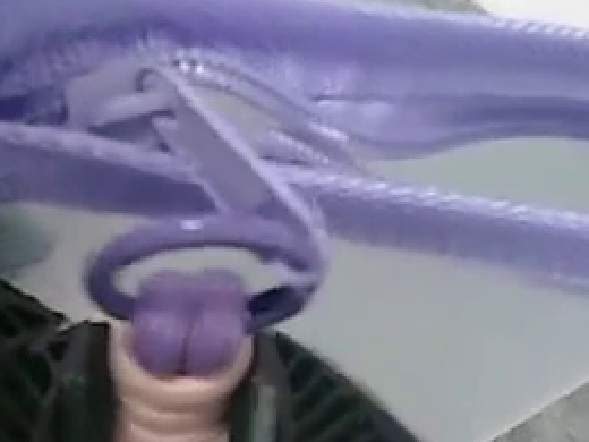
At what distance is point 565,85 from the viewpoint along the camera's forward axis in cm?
13.4

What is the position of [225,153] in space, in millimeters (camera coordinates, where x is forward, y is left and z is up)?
(108, 7, 7)

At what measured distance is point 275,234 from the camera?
113 millimetres

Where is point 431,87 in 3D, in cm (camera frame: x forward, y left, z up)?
(12.5, -1.7, 1.6)

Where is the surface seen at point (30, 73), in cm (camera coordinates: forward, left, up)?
(10.5, 2.8, 1.5)

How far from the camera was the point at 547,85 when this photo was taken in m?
0.133

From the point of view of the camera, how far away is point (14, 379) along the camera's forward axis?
0.111 meters

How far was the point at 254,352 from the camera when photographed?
12.1 centimetres

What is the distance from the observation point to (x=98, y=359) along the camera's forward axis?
0.115 meters

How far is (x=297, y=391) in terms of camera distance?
11.6cm

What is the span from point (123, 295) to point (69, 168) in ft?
0.064

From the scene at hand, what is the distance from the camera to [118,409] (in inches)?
4.58

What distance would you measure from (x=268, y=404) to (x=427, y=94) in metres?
0.042

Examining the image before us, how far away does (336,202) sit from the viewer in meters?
0.117
